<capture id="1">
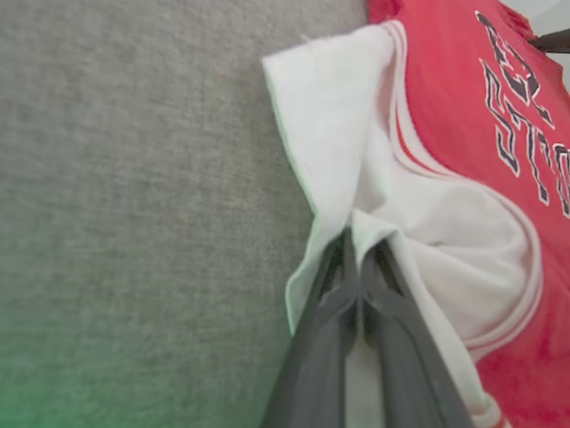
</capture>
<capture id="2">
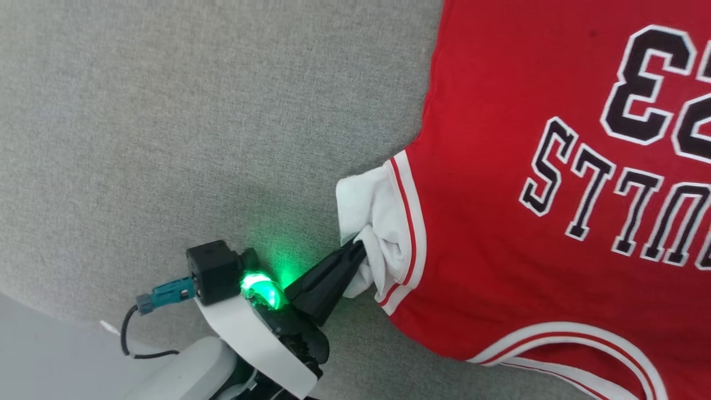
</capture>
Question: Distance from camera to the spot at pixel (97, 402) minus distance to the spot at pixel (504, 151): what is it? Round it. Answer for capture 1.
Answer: approx. -11 cm

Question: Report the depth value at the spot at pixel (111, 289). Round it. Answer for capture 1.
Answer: approx. 8 cm

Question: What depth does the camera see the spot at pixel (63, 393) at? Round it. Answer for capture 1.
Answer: approx. 7 cm

